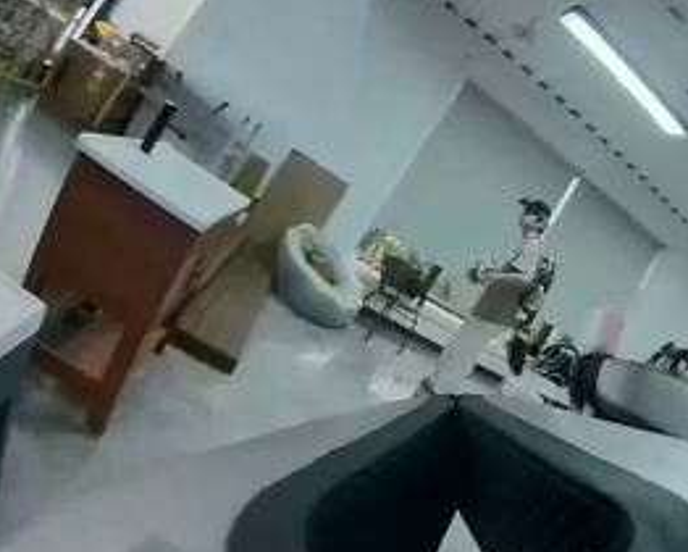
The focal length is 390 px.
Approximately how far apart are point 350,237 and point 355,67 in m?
1.55

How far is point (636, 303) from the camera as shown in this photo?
3.81 metres

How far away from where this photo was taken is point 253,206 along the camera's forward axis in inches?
135.68

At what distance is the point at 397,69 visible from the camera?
3.23 m

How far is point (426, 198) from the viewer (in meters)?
3.66

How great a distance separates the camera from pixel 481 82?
3276 mm

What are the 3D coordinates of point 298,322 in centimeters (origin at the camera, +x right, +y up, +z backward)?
(-32.2, -32.2, -286.5)

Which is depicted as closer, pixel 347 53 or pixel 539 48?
pixel 539 48

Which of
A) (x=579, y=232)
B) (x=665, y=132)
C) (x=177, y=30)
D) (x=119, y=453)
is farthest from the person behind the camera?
(x=579, y=232)

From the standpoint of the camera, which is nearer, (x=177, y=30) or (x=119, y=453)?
(x=119, y=453)

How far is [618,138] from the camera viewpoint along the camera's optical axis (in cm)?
313.6

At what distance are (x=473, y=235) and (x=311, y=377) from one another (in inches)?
90.88

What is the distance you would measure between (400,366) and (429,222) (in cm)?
143.5

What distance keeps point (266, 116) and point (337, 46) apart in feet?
2.89

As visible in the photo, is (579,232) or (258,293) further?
(579,232)

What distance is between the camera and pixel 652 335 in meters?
3.83

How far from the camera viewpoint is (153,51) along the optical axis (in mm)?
2823

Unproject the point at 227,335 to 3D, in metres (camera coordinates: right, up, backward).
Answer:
(-0.568, -0.291, -1.994)

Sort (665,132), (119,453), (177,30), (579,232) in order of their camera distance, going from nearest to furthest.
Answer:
1. (119,453)
2. (665,132)
3. (177,30)
4. (579,232)

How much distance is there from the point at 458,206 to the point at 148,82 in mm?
2958

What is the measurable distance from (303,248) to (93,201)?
2.23 meters

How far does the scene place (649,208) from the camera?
3.67 metres

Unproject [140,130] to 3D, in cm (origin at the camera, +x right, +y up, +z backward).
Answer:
(-170.9, 111.7, -307.9)
